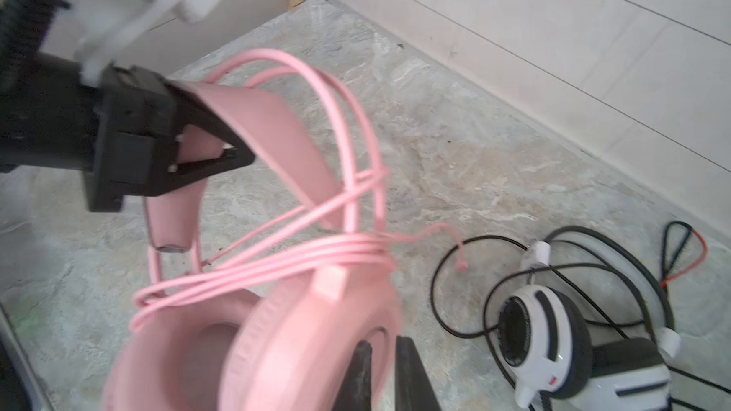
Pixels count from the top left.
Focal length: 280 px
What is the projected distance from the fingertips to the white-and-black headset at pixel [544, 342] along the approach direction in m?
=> 0.118
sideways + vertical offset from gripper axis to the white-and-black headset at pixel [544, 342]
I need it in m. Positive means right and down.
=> (+0.156, +0.151)
